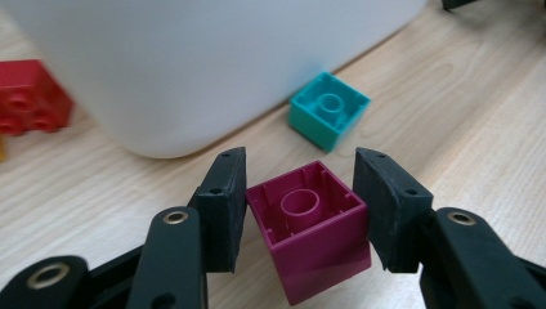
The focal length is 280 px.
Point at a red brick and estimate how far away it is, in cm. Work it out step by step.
Position in the image: (30, 97)
Edges: (36, 59), (36, 129)
Size in the image = 129 - 59 = 70 px
True size: about 3.6 cm
Depth = focal length * true size / size in the image = 280 * 3.6 / 70 = 14.4 cm
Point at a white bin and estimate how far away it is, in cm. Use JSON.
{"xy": [193, 63], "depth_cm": 10.0}
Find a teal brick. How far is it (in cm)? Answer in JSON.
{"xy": [329, 110], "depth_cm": 14.7}
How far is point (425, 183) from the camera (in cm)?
15.4
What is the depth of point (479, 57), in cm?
21.5
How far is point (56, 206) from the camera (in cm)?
13.2
